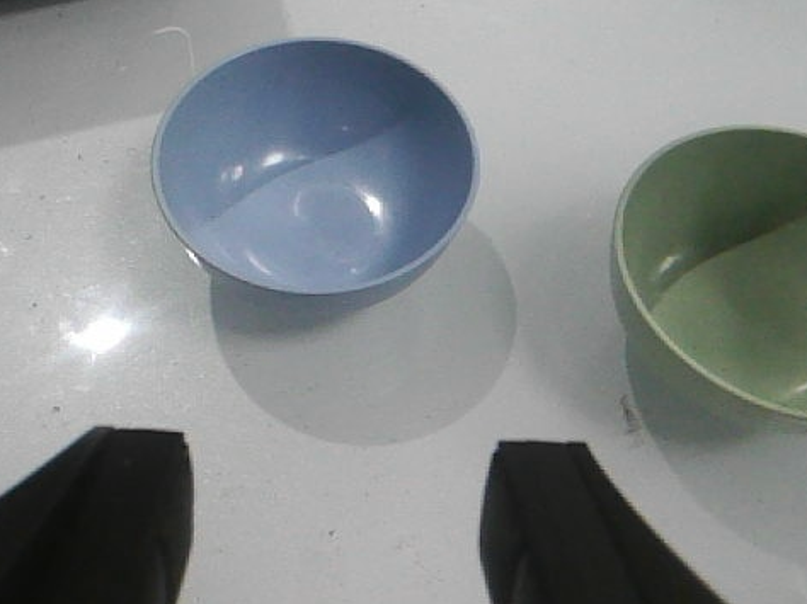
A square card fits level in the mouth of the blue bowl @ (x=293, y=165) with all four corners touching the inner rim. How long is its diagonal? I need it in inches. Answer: 5.1 inches.
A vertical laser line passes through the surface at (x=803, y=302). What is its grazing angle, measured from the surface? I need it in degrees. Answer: 73 deg.
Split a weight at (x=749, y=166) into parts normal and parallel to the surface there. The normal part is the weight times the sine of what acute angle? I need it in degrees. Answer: 28 deg.
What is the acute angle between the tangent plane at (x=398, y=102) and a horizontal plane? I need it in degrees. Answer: 64 deg.
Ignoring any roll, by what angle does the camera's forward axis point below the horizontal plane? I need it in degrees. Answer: 60 deg.
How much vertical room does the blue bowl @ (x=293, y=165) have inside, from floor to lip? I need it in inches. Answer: 2.1 inches.
